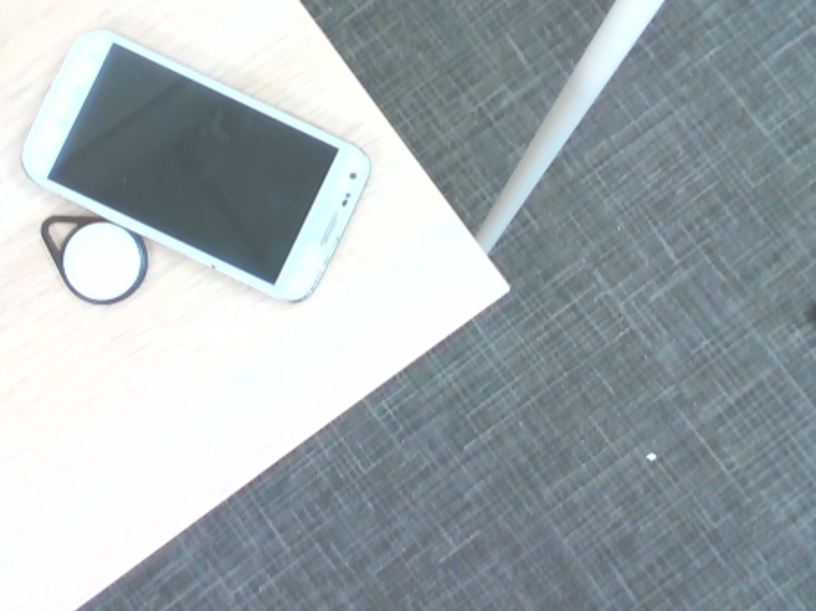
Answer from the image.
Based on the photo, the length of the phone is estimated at 5.1 inches.
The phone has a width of 2.6 inches.
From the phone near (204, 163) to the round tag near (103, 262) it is 2.2 inches.
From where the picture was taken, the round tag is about 17.1 inches away.
